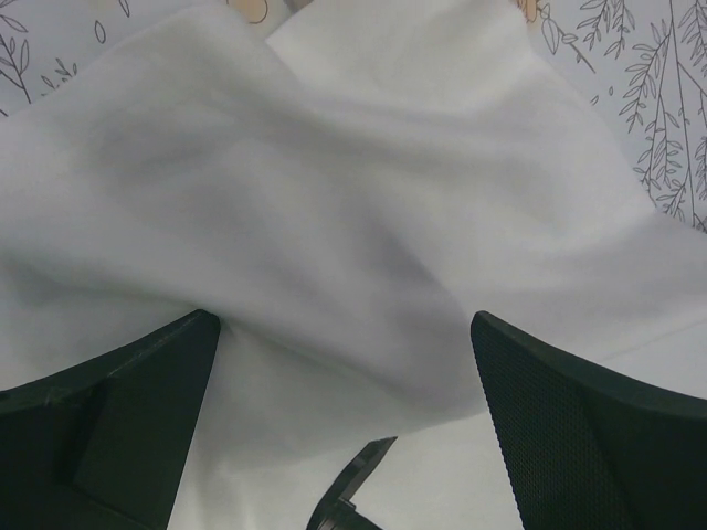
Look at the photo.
Looking at this photo, what's the depth of the spot at pixel column 397, row 416, in cm? Round it. -> 17cm
i need the depth for the spot at pixel column 665, row 211
I need it in cm. Round it. -> 18cm
What is the distance between the spot at pixel column 397, row 416 and the spot at pixel column 523, row 106, measured point to point, in cm? Round it. -> 13cm
